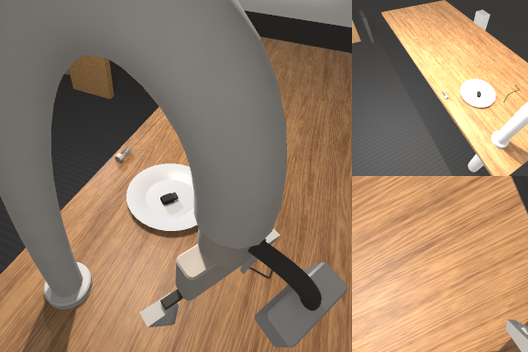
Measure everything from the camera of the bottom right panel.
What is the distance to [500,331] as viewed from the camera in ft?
1.366

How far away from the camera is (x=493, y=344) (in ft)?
1.383

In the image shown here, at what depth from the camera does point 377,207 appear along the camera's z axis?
0.335 meters

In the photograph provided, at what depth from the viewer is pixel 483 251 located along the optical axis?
1.226 ft

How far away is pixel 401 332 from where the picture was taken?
0.396m

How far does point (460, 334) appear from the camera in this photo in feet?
1.344

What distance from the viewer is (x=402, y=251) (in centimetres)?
35.8

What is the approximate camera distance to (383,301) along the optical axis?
0.377 meters
